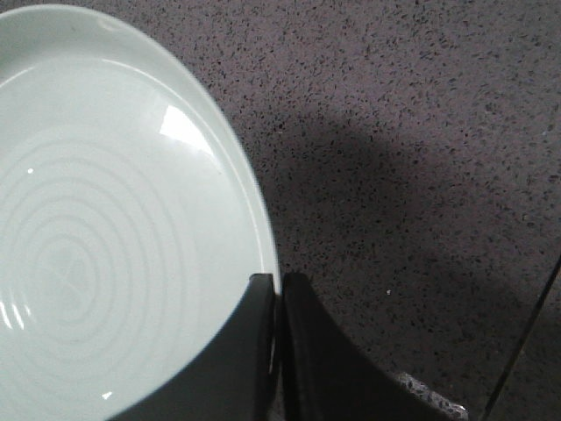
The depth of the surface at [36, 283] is 0.157 m.
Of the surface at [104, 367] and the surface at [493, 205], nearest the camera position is the surface at [104, 367].
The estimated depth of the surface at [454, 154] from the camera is 0.224 m.
